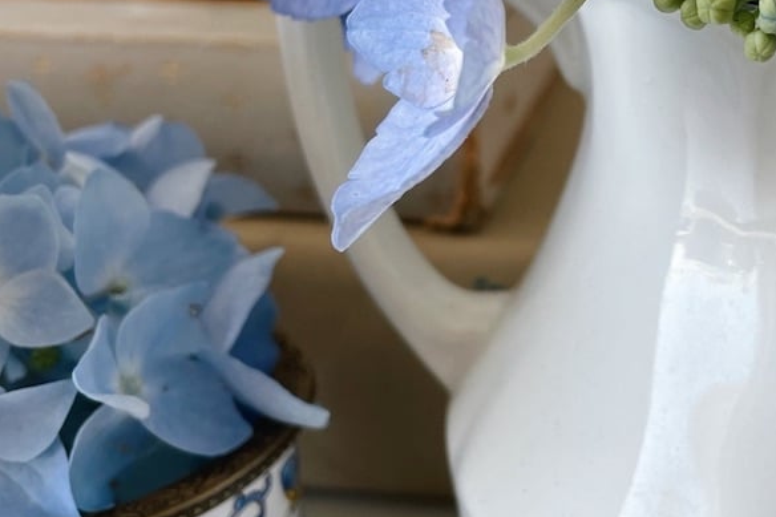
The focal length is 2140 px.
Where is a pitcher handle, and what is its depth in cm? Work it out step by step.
Pixel: (388, 239)
Endpoints: (281, 17), (461, 375)
Apparent size = √((461 − 281)² + (375 − 17)²) = 401 px
Physical size ≈ 6.7 cm
Depth = focal length × physical size ÷ apparent size = 2140 × 6.7 ÷ 401 = 35.8 cm
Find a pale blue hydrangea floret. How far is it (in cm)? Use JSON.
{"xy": [423, 68], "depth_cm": 27.0}
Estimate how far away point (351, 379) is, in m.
0.42
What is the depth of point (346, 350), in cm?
41.8
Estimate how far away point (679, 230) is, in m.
0.30
